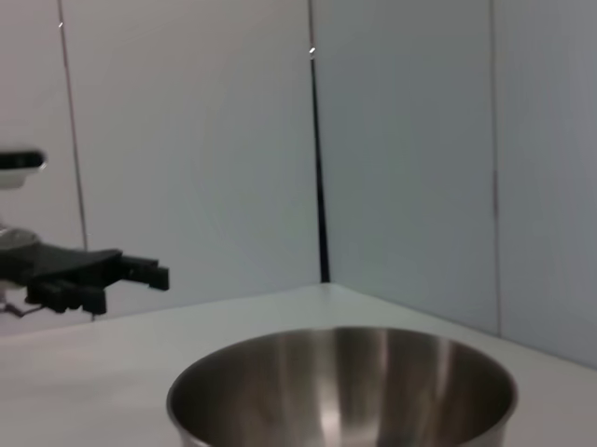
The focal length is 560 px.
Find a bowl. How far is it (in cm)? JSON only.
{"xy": [346, 381], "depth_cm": 46.4}
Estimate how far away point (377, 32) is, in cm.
84.1
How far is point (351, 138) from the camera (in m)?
0.94
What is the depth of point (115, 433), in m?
0.51
